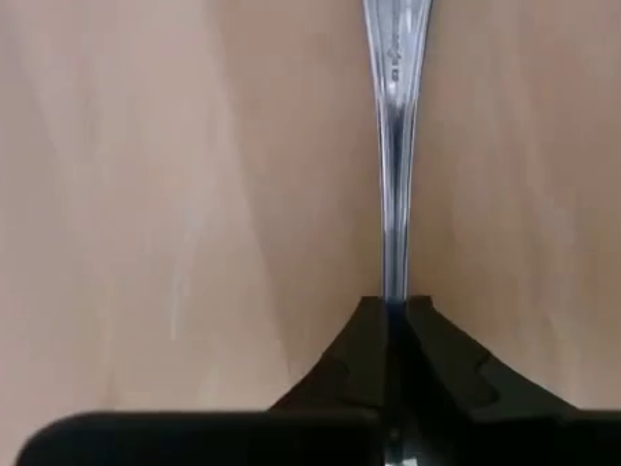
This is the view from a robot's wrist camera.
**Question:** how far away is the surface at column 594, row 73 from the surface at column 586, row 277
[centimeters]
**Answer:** around 4.5 centimetres

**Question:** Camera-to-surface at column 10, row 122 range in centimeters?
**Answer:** around 11.2 centimetres

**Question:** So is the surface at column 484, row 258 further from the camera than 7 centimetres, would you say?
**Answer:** yes

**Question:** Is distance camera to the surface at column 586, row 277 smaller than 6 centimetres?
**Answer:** no

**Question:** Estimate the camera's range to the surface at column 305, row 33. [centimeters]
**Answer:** around 9.9 centimetres

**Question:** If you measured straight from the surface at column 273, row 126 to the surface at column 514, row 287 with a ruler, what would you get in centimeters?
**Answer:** around 6.6 centimetres

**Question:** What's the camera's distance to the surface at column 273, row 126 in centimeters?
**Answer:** around 10.2 centimetres

